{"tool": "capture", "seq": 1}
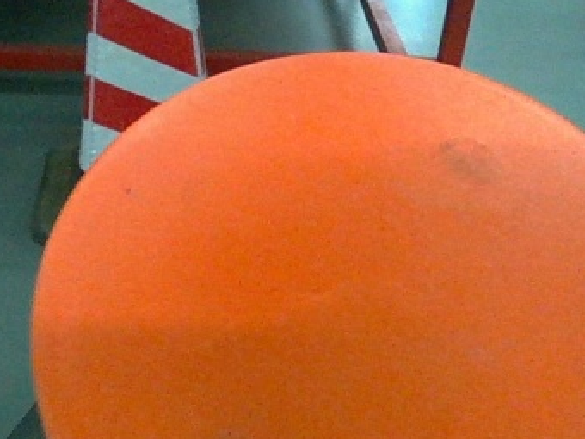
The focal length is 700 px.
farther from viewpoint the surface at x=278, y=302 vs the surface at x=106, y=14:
the surface at x=106, y=14
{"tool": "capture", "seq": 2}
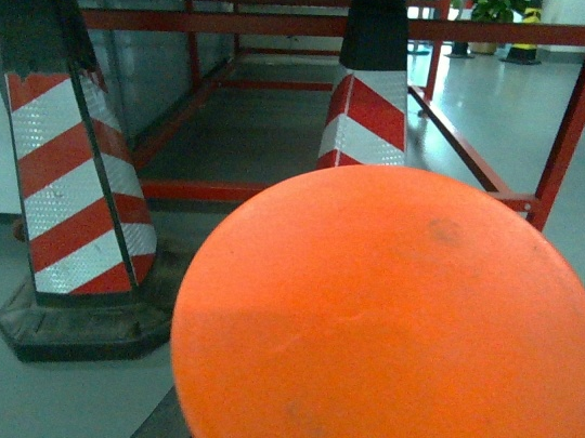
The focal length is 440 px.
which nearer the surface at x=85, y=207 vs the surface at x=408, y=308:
the surface at x=408, y=308
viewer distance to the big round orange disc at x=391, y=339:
6.8 cm
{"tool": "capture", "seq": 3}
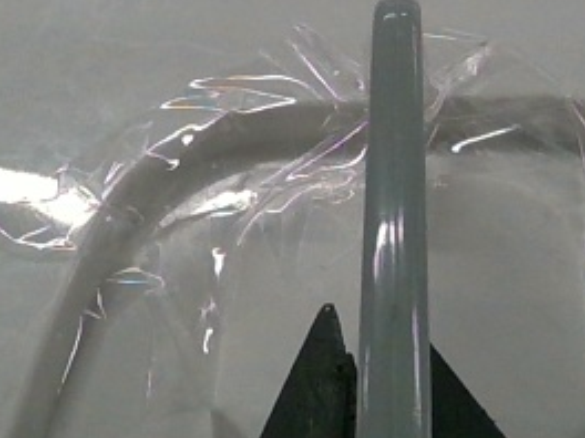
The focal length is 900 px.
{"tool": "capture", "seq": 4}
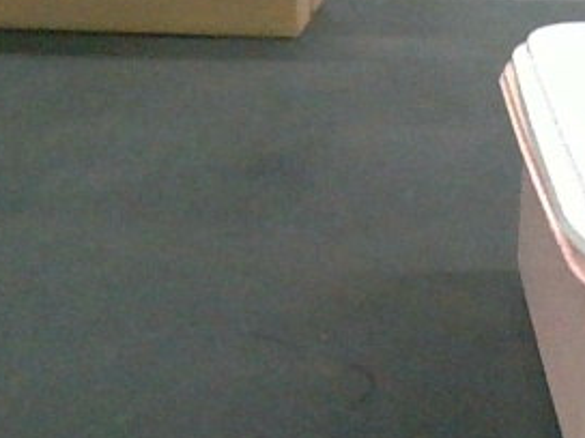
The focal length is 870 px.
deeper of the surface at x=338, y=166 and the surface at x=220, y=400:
the surface at x=338, y=166
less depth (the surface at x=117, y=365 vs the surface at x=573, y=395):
the surface at x=573, y=395
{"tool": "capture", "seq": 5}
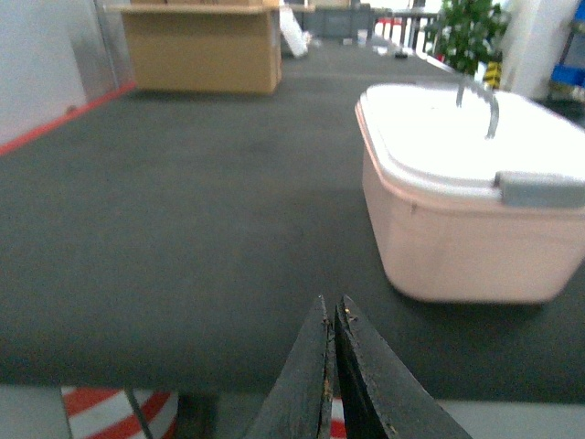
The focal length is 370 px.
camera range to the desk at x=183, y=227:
52.6 cm
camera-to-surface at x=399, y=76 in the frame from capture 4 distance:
107.5 cm
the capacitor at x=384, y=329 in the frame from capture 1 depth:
7.0 cm
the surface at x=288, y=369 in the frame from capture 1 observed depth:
6.8 cm
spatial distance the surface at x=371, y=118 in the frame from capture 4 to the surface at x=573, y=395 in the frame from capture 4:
58.5 cm
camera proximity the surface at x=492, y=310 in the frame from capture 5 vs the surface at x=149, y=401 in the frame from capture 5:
the surface at x=492, y=310 in the frame from capture 5
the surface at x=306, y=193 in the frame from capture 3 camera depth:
13.7 cm
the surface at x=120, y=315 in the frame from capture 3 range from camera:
12.8 cm
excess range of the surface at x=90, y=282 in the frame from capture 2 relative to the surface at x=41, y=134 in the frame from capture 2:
11.0 cm
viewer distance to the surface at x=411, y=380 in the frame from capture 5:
7.0 cm
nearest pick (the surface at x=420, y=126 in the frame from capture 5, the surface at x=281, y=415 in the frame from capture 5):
the surface at x=281, y=415 in the frame from capture 5
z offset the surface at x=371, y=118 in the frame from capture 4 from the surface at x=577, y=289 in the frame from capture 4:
57.6 cm
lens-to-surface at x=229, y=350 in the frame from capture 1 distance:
7.0 cm
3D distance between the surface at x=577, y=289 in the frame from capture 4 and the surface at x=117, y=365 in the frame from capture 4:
28.0 cm
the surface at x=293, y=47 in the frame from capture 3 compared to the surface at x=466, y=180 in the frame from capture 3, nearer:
the surface at x=466, y=180 in the frame from capture 3
